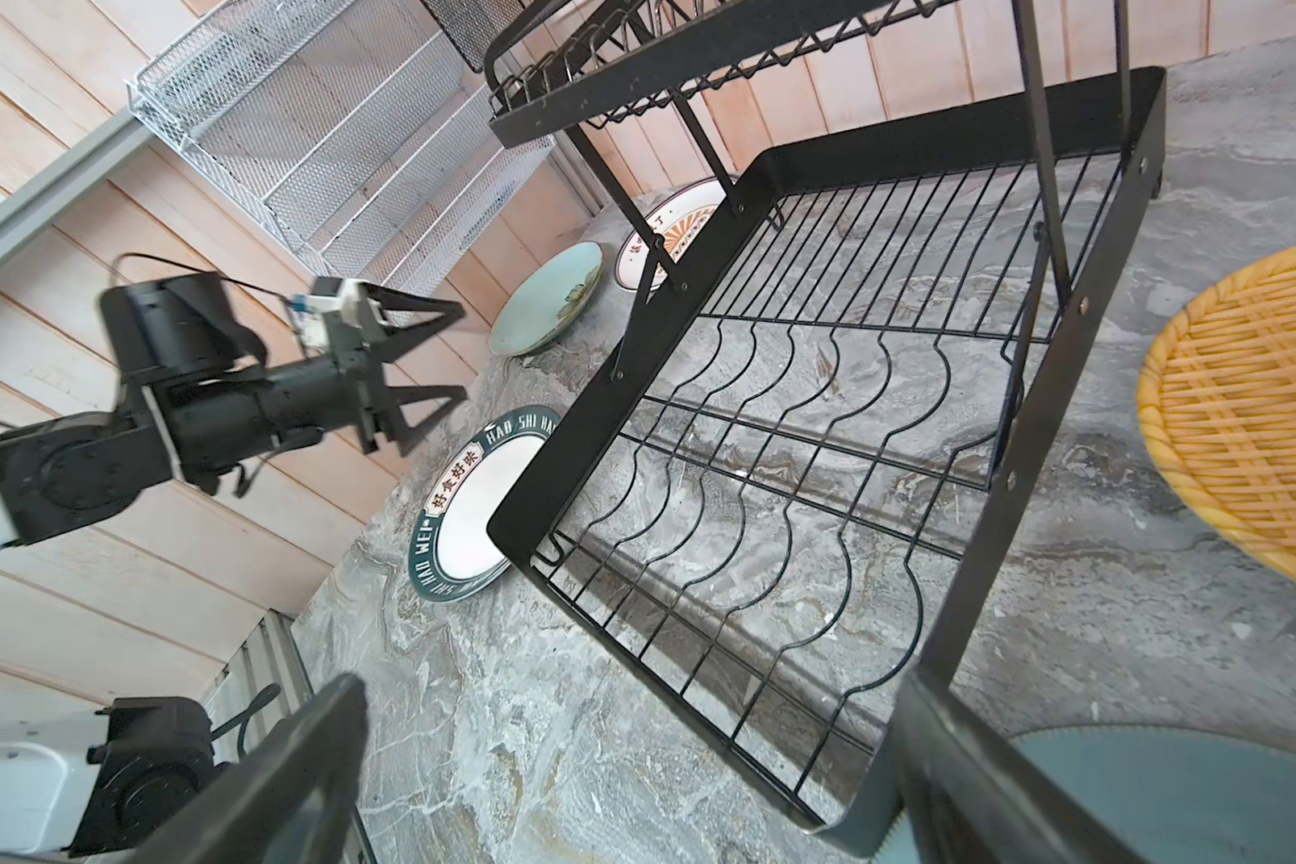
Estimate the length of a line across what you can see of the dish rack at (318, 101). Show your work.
Physical size ≈ 28.8 cm
Edges: (248, 213), (451, 42)
Size in pixels = √((451 - 248)² + (213 - 42)²) = 265 px
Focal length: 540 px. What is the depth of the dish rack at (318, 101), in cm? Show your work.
Distance from the camera = focal length × physical size / size in pixels = 540 × 28.8 / 265 = 58.7 cm
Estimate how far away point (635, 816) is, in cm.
28.9
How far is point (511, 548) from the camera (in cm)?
41.5
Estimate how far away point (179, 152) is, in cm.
54.7
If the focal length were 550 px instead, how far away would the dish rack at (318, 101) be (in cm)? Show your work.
Distance from the camera = focal length × physical size / size in pixels = 550 × 28.8 / 265 = 59.8 cm
